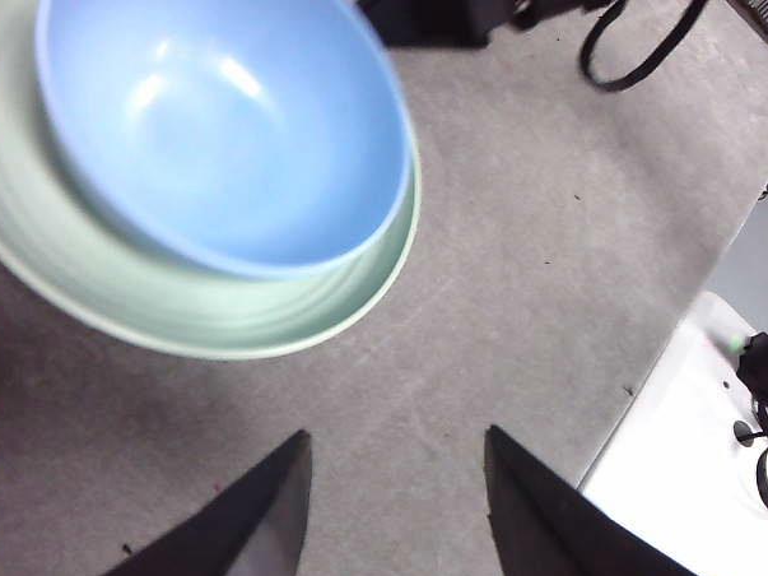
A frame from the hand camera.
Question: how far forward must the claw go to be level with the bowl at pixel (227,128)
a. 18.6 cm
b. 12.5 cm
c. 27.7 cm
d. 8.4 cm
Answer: a. 18.6 cm

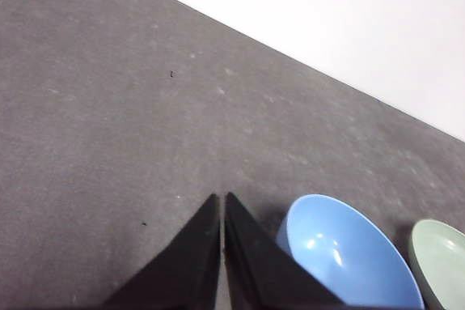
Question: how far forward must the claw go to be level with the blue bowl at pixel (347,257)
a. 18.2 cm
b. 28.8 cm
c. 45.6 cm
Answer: a. 18.2 cm

